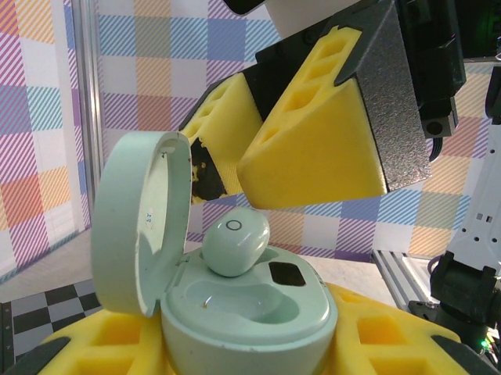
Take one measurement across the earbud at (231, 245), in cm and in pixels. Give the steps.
Real size ≈ 2.0 cm
Edges: (210, 267), (262, 215)
Size in the image = √((262 − 210)² + (267 − 215)²) = 74 px
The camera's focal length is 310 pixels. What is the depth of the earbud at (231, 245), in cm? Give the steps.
Depth = focal length × real size ÷ size in the image = 310 × 2.0 ÷ 74 = 8.4 cm
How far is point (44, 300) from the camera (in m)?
0.449
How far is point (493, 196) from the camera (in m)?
0.385
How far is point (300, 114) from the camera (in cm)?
8.1
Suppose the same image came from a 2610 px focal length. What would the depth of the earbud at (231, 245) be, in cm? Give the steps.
Depth = focal length × real size ÷ size in the image = 2610 × 2.0 ÷ 74 = 70.5 cm
